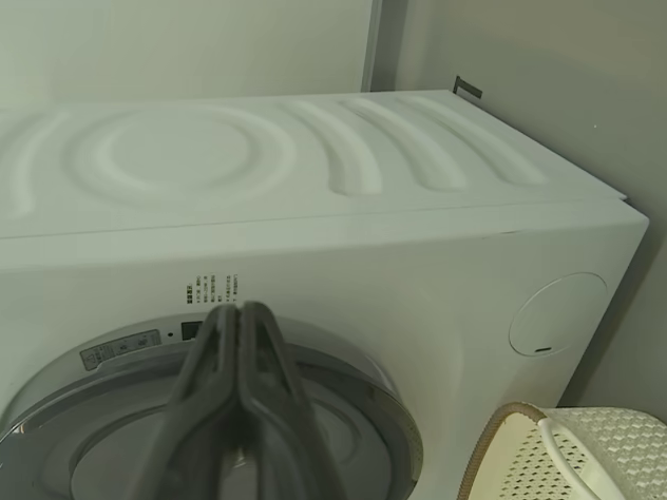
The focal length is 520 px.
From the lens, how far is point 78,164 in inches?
20.29

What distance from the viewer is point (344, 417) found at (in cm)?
50.2

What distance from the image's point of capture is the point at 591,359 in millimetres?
661

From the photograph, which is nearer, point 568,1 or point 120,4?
point 568,1

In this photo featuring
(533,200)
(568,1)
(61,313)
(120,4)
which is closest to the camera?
(61,313)

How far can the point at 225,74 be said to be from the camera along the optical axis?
37.65 inches

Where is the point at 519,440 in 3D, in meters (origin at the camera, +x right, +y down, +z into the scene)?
(0.204, 0.215, 0.627)

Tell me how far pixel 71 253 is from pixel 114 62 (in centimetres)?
62.4

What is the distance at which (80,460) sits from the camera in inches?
17.73

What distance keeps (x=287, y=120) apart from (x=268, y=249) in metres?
0.30

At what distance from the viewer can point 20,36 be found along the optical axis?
2.683 feet

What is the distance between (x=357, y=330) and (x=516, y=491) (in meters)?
0.34

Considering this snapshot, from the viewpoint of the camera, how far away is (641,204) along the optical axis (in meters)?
0.58

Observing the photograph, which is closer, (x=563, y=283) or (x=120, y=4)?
(x=563, y=283)

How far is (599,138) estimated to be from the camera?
2.065 feet

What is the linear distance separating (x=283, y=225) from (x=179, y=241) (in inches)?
3.67

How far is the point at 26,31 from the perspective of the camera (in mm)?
818

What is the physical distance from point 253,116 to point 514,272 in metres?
0.37

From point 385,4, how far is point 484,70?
0.29m

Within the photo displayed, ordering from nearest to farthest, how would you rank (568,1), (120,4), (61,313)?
(61,313)
(568,1)
(120,4)

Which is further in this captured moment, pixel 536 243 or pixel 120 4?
pixel 120 4

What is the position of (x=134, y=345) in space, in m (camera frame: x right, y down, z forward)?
(-0.180, 0.087, 0.449)

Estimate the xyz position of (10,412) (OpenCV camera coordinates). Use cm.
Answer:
(-30.1, 15.4, 44.2)
